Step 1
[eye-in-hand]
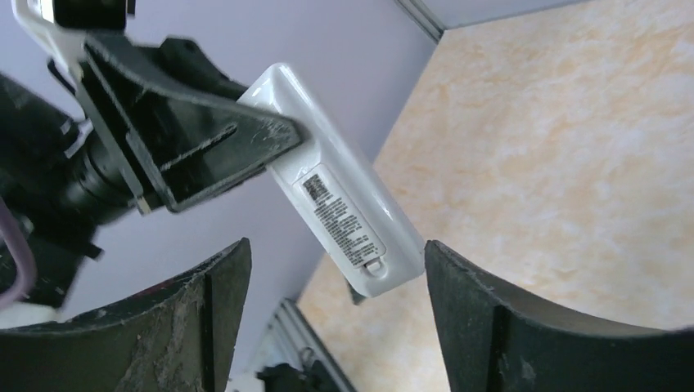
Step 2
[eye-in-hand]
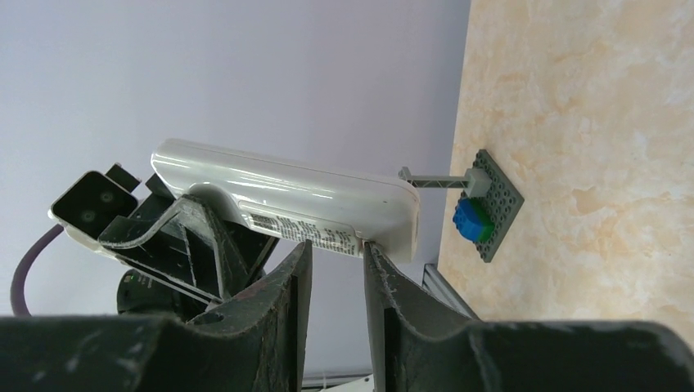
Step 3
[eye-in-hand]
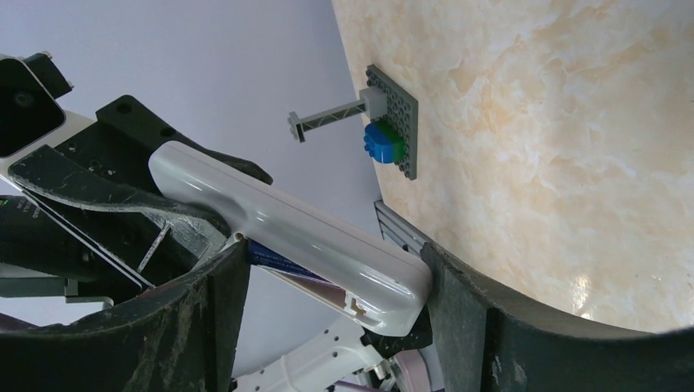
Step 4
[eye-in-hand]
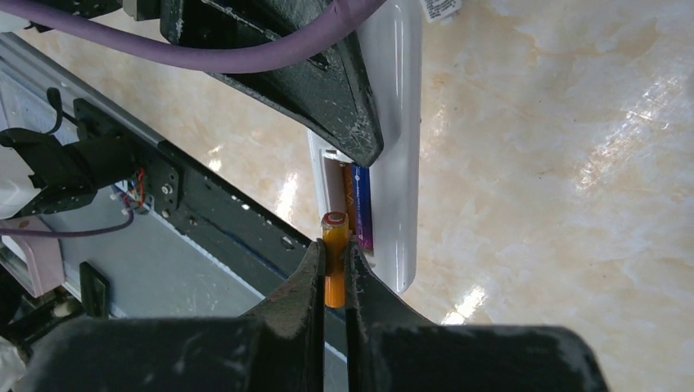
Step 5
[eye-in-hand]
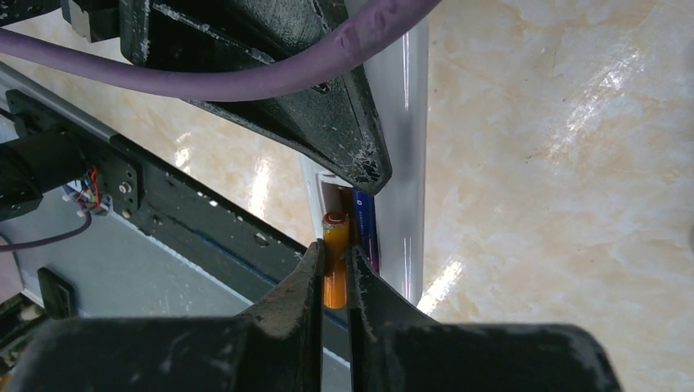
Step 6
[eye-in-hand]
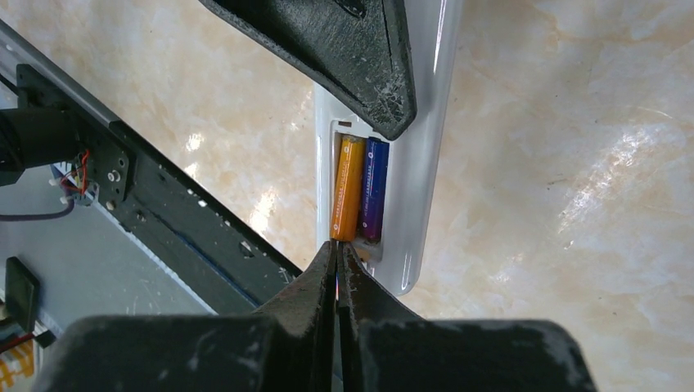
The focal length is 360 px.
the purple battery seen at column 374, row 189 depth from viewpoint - 5.1 inches
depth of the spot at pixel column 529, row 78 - 7.8 inches
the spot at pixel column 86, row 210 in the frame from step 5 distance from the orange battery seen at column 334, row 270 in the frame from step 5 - 19.5 inches
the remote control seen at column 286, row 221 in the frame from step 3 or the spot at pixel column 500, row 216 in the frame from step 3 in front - the remote control seen at column 286, row 221 in the frame from step 3
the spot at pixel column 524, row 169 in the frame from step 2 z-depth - 18.4 inches
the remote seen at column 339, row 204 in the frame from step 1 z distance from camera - 7.0 inches
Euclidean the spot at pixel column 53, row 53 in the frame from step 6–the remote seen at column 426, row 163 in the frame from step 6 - 18.5 inches
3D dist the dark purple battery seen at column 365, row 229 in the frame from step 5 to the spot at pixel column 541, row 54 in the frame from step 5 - 6.2 inches
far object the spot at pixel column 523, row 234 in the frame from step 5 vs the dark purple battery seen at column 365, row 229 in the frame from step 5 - the spot at pixel column 523, row 234 in the frame from step 5
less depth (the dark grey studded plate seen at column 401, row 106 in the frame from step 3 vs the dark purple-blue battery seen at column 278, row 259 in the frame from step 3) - the dark purple-blue battery
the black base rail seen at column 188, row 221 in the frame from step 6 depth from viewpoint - 14.6 inches
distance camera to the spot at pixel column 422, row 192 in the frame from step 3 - 20.3 inches
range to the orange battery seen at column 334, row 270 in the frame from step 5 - 5.5 inches
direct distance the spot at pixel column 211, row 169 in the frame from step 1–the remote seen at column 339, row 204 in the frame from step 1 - 2.8 inches
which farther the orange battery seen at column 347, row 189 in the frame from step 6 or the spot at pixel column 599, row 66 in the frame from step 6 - the spot at pixel column 599, row 66 in the frame from step 6
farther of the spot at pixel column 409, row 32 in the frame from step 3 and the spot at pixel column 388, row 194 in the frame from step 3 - the spot at pixel column 388, row 194 in the frame from step 3
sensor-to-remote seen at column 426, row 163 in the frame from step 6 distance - 4.8 inches
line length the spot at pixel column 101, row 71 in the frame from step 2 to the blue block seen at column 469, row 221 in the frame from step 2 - 25.7 inches
